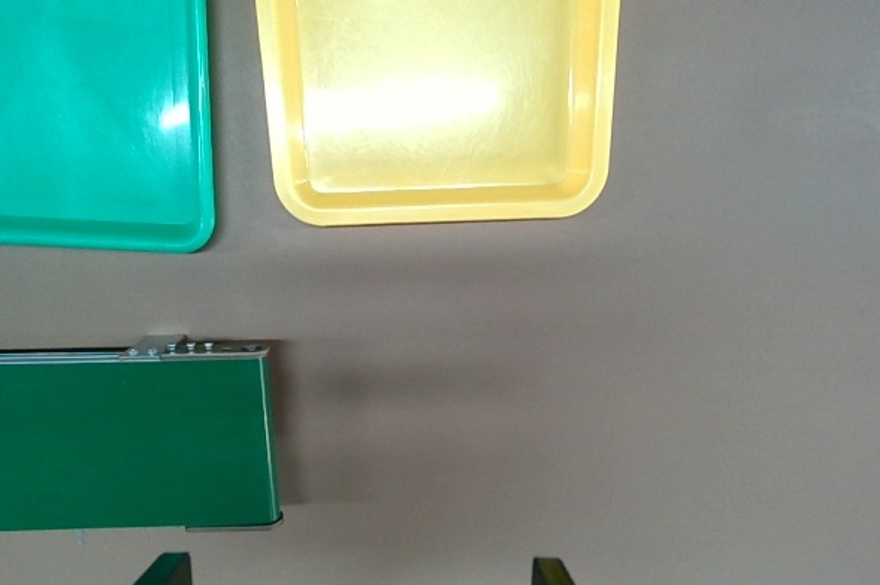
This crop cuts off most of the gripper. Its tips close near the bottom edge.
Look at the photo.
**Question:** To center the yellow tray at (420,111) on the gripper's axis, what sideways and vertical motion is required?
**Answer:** right by 2.6 cm; up by 22.4 cm

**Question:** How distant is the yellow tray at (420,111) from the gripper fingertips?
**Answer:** 39.7 cm

